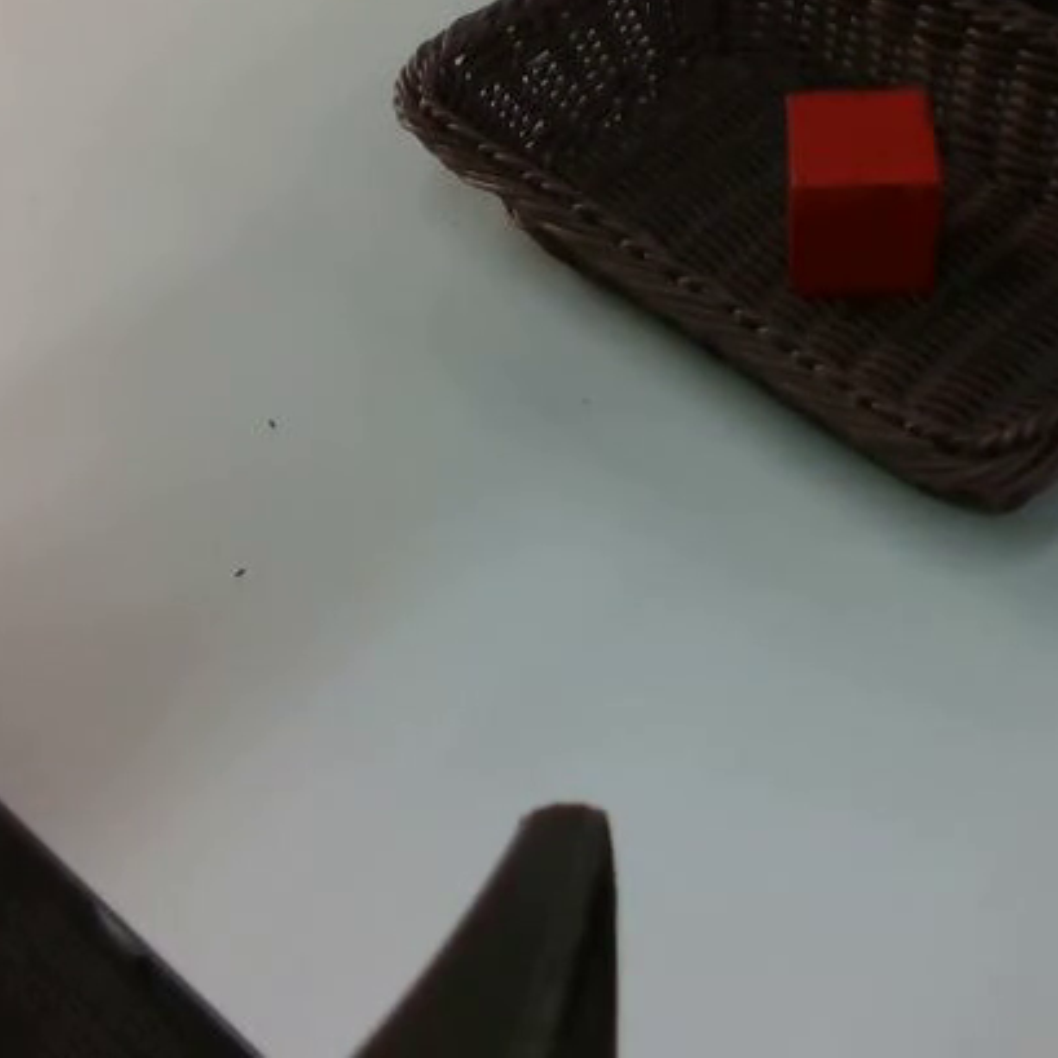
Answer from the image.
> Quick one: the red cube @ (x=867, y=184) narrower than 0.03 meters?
No
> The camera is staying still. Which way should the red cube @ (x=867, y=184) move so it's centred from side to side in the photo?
Left
